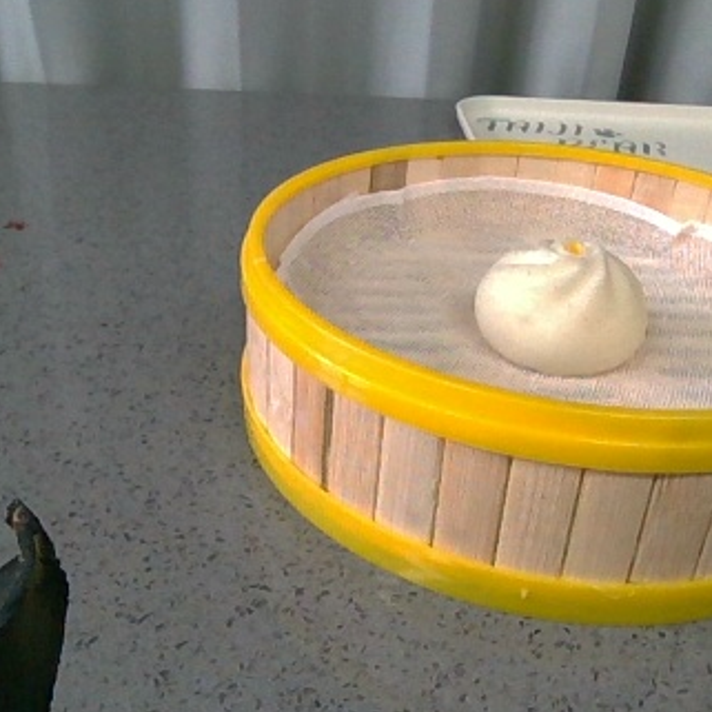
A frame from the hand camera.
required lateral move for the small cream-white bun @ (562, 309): right
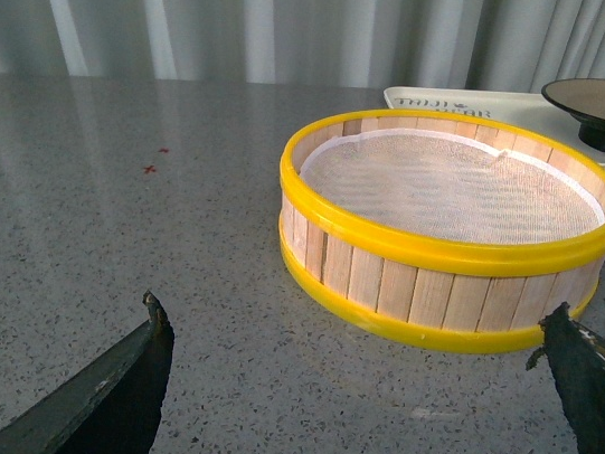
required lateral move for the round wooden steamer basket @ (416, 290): right
